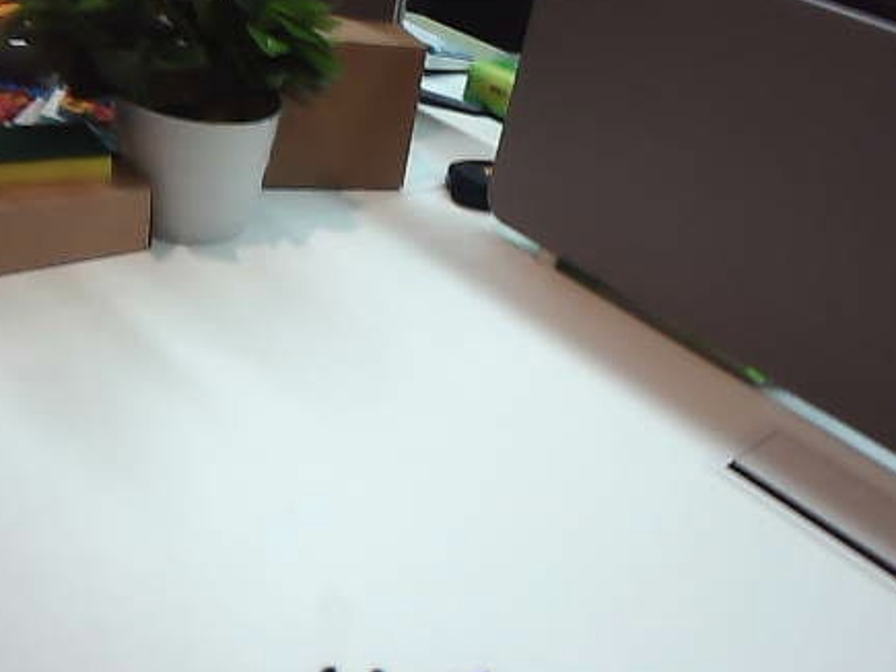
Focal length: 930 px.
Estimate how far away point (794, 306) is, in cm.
82.1
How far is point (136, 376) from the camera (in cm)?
72.5
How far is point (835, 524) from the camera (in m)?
0.74
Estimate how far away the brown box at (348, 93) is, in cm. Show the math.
Real size: about 18.7 cm
Edge pixels: (332, 189), (362, 20)
Apparent size = sqrt((362 - 332)^2 + (189 - 20)^2) = 172 px
Distance from the camera = focal length * real size / apparent size = 930 * 18.7 / 172 = 101.1 cm
